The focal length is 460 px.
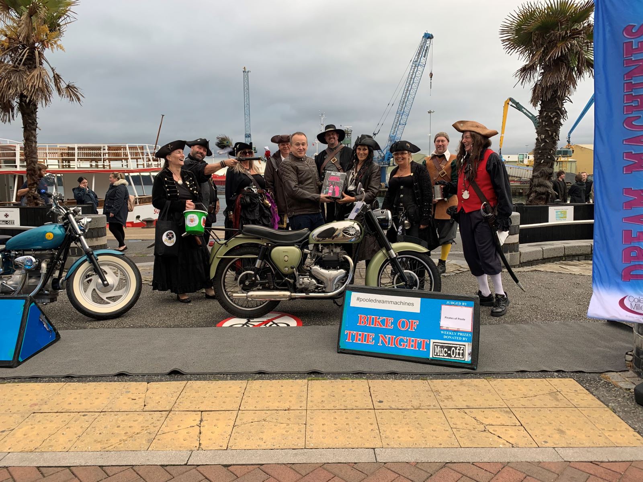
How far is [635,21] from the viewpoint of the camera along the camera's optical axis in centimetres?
319

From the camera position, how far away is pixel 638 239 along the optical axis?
130 inches

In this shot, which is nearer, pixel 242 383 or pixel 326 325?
pixel 242 383

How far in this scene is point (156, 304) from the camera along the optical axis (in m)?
5.71

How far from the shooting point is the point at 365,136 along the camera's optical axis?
574 cm

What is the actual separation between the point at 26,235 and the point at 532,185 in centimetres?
1285

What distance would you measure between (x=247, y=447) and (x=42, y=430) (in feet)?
4.19

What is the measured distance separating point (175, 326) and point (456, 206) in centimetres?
332

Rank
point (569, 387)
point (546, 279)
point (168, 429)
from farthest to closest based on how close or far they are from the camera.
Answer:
point (546, 279) → point (569, 387) → point (168, 429)

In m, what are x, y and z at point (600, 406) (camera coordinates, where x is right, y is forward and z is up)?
(1.82, 3.02, -1.08)

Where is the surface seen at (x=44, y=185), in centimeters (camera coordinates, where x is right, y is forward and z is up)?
(-292, 489, 59)

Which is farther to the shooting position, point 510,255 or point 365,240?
point 510,255

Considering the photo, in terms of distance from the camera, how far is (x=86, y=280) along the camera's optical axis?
16.1 feet

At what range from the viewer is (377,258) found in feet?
15.9

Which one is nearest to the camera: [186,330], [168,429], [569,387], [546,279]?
[168,429]

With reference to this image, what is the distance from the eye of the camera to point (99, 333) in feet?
14.7

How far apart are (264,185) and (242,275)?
1.87 m

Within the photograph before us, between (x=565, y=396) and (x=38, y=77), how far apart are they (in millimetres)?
13362

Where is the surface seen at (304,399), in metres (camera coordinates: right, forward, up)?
(-0.12, 3.13, -1.07)

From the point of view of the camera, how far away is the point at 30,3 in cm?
1141

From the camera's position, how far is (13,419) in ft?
9.57

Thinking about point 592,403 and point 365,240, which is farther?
point 365,240

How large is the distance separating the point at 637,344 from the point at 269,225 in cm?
419
